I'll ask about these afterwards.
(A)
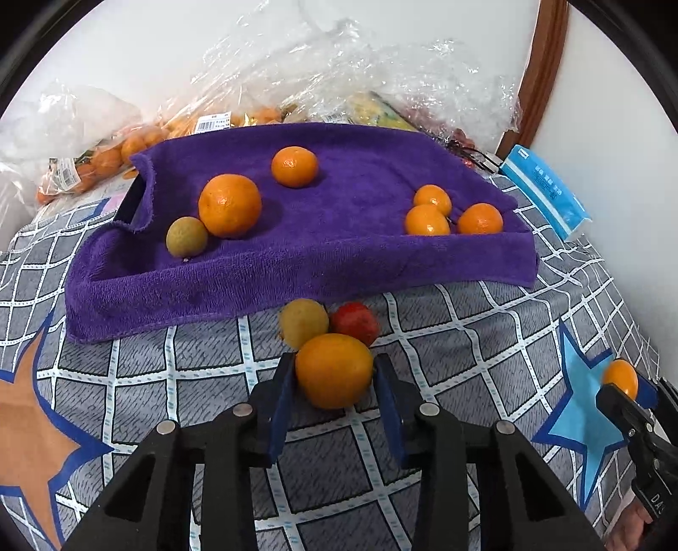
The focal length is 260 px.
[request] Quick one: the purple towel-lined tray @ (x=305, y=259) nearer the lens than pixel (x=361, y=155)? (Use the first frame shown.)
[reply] yes
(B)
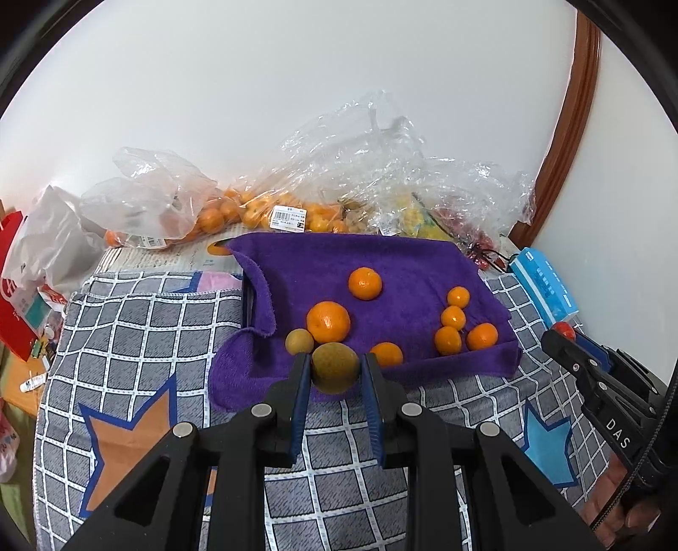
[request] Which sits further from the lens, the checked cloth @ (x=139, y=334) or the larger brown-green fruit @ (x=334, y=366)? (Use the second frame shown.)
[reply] the checked cloth
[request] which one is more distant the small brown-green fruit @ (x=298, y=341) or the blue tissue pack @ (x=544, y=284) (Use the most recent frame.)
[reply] the blue tissue pack
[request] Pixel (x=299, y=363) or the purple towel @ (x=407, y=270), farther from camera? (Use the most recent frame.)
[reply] the purple towel @ (x=407, y=270)
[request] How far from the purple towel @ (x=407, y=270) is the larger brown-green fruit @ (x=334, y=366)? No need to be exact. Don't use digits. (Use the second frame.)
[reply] twenty-nine centimetres
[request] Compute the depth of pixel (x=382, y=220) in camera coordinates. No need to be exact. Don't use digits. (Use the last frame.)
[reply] forty centimetres
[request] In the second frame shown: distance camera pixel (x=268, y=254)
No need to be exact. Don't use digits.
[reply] thirty-three centimetres
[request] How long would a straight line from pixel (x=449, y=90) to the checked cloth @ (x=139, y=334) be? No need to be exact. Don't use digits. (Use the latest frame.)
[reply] sixty-one centimetres
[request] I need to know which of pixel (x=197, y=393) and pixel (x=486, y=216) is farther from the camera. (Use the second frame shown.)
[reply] pixel (x=486, y=216)
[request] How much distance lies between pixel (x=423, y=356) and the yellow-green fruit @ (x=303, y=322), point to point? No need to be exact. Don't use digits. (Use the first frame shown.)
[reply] seven centimetres
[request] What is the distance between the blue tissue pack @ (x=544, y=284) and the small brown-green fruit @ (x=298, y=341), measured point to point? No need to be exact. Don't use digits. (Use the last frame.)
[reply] forty-three centimetres
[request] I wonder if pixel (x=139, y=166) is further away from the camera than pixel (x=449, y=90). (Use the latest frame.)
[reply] no
